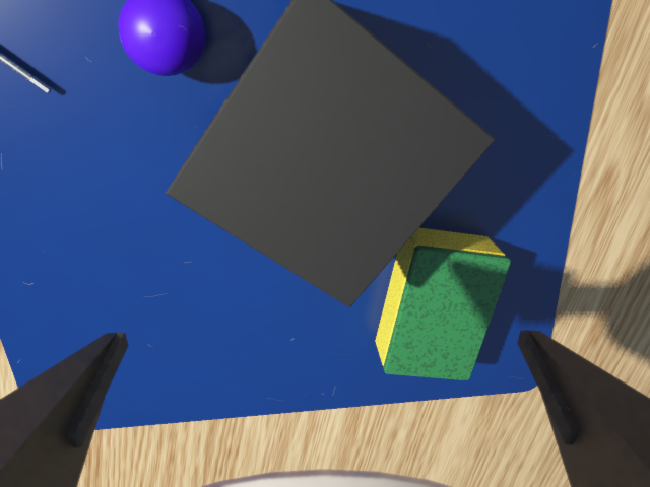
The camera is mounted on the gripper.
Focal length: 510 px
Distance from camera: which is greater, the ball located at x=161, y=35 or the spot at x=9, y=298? The spot at x=9, y=298.
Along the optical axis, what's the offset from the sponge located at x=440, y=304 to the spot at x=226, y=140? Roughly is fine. Around -102 millimeters.
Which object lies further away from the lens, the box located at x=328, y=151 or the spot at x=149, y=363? The spot at x=149, y=363.
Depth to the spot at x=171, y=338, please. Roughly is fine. Around 338 millimeters.
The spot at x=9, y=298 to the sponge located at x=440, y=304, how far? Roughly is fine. Around 267 millimeters.
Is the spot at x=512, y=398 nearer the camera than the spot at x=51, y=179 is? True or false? False.
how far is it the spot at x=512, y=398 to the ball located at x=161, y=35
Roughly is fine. Around 345 millimeters.
